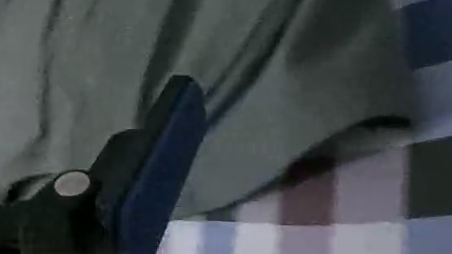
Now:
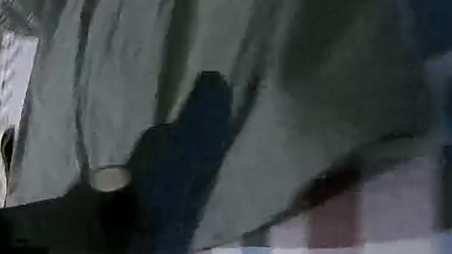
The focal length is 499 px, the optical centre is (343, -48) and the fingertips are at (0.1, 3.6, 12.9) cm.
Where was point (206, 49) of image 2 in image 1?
[207, 32]
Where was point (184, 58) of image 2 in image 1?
[178, 37]
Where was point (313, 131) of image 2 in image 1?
[315, 110]
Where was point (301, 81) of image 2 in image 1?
[308, 68]
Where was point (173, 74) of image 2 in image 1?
[165, 50]
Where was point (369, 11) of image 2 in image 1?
[375, 22]
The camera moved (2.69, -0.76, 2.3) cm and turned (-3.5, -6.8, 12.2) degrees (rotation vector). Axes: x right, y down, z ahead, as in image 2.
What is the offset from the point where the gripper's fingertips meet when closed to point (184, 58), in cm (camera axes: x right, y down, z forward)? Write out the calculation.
In image 1: (178, 37)
Lens distortion: large, but it has little effect on this depth
Corrected for the turn = (178, 37) rotated by (3.5, 6.8, -12.2) degrees = (260, 30)
Disparity in x = 260 - 184 = 76 px
Pixels from centre = 260 - 343 = -83 px
Depth = (focal length * move right - pixels from centre * move ahead) / disparity = (499 * 2.69 - (-83) * 2.3) / 76 = (1342.31 - (-190.9)) / 76 = 1533.21 / 76 = 20.2 cm
Right of the camera ≈ -6.7 cm
Down from the camera ≈ 4.5 cm
From the fingertips = (right, down, depth) - fingertips = (-6.7, 4.5, 20.2) - (0.1, 3.6, 12.9) = (-6.8, 0.9, 7.3) cm
Between the fingers? no
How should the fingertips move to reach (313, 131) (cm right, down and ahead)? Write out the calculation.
In image 1: (315, 110)
Lens distortion: small
Corrected for the turn = (315, 110) rotated by (3.5, 6.8, -12.2) degrees = (404, 74)
Disparity in x = 404 - 313 = 91 px
Pixels from centre = 404 - 343 = 61 px
Depth = (focal length * move right - pixels from centre * move ahead) / disparity = (499 * 2.69 - 61 * 2.3) / 91 = (1342.31 - 140.3) / 91 = 1202.01 / 91 = 13.2 cm
Right of the camera ≈ -0.8 cm
Down from the camera ≈ 5.0 cm
From the fingertips = (right, down, depth) - fingertips = (-0.8, 5.0, 13.2) - (0.1, 3.6, 12.9) = (-0.9, 1.4, 0.3) cm
Between the fingers? maybe
